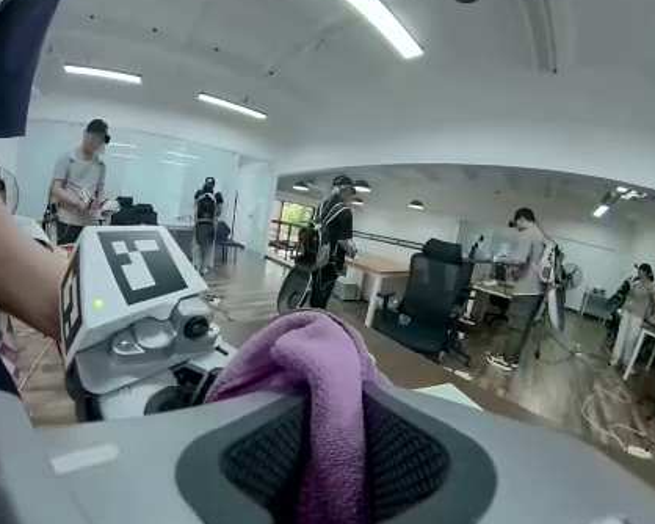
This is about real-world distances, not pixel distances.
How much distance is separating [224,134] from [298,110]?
168.6 cm

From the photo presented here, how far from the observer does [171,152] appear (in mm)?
4072

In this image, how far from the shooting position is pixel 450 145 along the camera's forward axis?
271.9 centimetres

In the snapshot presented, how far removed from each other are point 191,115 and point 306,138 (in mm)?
2453

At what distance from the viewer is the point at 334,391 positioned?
0.282 feet

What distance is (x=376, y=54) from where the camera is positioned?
9.240ft

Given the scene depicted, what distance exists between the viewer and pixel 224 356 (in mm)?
170

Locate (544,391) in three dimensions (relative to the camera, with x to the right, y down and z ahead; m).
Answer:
(2.012, 1.211, 1.534)

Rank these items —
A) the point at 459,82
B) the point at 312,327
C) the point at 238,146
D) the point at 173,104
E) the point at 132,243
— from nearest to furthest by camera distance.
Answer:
the point at 312,327
the point at 132,243
the point at 459,82
the point at 173,104
the point at 238,146

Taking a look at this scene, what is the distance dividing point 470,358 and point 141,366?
2.811m

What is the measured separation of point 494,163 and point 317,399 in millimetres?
3209

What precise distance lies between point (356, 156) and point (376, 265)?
7.644 ft

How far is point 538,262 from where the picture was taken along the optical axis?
183.7 cm

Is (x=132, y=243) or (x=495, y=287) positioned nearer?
(x=132, y=243)

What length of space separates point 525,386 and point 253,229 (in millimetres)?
6077

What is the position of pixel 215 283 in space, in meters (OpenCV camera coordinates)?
(-1.777, 0.328, 3.587)

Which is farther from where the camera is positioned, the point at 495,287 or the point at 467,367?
the point at 495,287

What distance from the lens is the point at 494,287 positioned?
264.7 centimetres

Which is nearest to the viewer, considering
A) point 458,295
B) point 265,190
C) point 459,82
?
point 458,295

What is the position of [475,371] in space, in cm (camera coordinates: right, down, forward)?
(143.2, 106.4, 193.3)

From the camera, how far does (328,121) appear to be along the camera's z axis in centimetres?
444.0

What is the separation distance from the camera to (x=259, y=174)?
570.6 cm

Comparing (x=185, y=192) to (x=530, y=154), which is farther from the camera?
(x=185, y=192)
